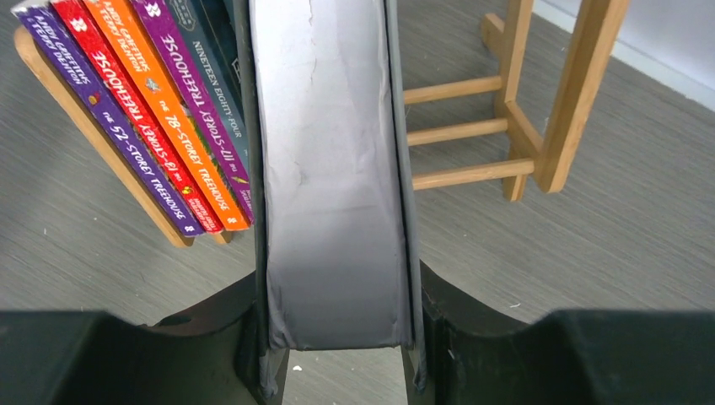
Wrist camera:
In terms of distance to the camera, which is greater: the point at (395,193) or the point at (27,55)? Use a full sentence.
Between the point at (27,55) and the point at (395,193), the one that lies farther from the camera is the point at (27,55).
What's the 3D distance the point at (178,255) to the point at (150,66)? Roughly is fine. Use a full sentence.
A straight line from the point at (178,255) to the point at (150,66) would be 291mm long.
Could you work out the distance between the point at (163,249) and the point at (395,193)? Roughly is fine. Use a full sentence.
A string stretched from the point at (163,249) to the point at (395,193) would measure 450mm.
